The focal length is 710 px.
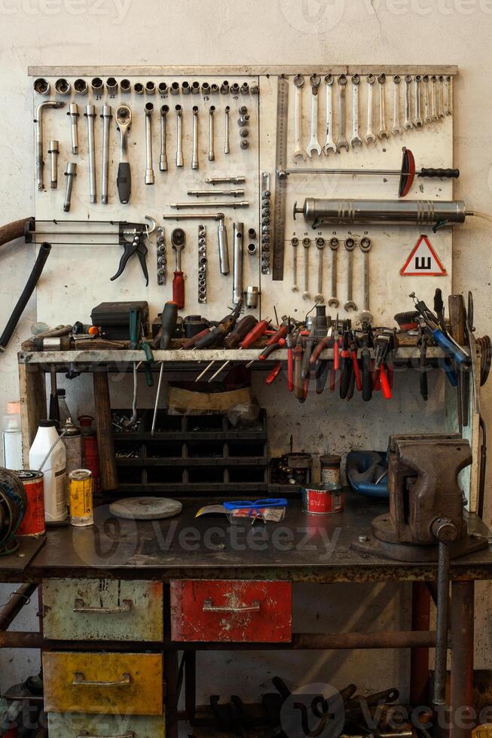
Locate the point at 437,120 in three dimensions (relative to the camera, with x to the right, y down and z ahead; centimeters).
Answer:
(58, -75, 213)

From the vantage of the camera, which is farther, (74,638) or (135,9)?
(135,9)

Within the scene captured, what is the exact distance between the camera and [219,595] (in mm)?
1613

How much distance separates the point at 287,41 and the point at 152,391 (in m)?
1.15

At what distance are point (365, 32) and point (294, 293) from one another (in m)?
0.81

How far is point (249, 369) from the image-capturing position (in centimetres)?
214

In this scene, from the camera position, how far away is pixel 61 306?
7.15 feet

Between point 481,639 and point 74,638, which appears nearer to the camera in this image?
point 74,638

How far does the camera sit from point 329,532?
71.9 inches

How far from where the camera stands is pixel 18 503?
167 centimetres

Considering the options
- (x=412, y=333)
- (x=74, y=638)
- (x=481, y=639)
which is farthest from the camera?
(x=481, y=639)

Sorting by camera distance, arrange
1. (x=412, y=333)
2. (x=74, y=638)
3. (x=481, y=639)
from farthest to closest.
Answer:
(x=481, y=639)
(x=412, y=333)
(x=74, y=638)

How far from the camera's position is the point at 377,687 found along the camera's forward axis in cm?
236

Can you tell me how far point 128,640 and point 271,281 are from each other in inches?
43.5

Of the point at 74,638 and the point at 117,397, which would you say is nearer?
the point at 74,638

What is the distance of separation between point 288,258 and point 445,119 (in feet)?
2.05

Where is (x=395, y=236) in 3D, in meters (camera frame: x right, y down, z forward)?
(0.46, -0.41, 2.17)

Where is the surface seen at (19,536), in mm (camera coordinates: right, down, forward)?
(-563, 418, 1766)

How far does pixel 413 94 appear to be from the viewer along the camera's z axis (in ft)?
6.97

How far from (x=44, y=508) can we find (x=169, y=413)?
0.47 metres

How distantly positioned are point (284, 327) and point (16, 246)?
0.89 m

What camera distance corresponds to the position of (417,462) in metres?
1.60

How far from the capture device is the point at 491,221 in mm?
2176
